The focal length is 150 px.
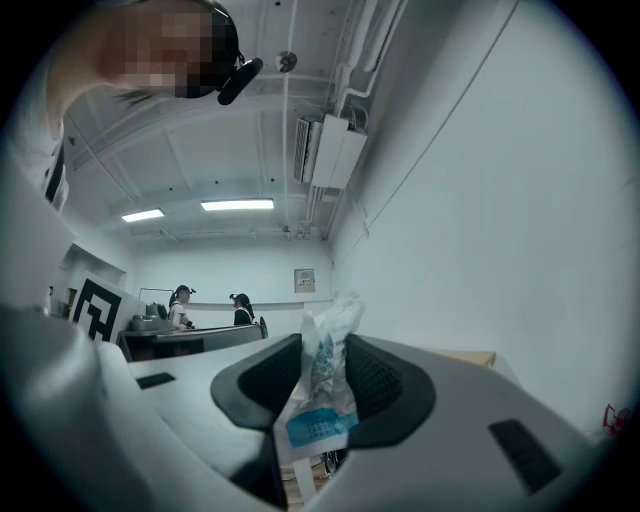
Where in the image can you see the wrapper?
[322, 380]

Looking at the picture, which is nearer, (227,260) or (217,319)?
(217,319)

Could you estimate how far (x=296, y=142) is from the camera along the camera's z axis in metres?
1.56

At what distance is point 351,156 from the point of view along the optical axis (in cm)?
167.2

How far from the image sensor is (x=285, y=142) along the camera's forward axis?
4.989ft

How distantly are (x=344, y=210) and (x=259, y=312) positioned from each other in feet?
9.15

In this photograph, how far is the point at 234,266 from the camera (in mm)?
3236

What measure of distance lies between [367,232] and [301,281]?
2.03 meters

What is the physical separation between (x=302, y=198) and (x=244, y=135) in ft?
4.74

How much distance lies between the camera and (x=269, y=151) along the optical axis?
2.01m

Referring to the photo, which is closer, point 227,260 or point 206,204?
point 206,204

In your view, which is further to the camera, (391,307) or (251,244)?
(251,244)

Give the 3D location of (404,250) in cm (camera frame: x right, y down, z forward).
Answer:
(74.6, -7.3, 128.3)

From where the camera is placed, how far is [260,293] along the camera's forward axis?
317.0 cm

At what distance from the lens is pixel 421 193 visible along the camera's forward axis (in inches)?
40.75

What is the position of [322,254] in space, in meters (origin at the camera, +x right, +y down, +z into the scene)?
(-0.012, -0.098, 3.728)

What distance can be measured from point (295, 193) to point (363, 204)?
1.30 meters

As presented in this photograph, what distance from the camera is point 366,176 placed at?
6.454 feet
